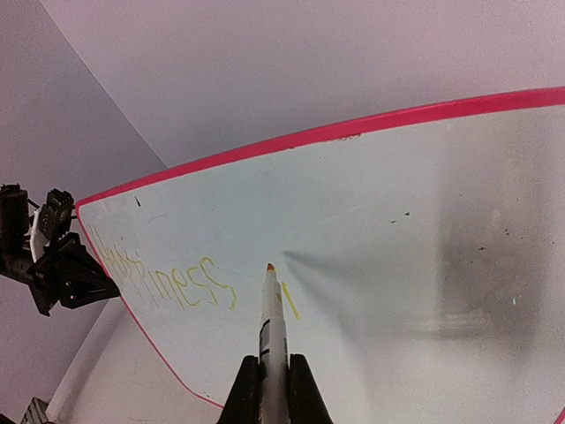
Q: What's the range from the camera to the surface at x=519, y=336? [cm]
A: The surface at x=519, y=336 sits about 11.1 centimetres away.
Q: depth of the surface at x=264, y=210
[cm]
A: Somewhere near 15.3 centimetres.
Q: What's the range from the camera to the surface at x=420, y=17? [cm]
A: 30.0 centimetres.
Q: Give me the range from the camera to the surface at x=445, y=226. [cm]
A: Roughly 11.1 centimetres from the viewpoint.
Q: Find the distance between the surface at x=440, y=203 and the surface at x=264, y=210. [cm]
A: It comes to 8.4 centimetres.
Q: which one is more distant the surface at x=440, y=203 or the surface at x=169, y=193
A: Looks like the surface at x=169, y=193.
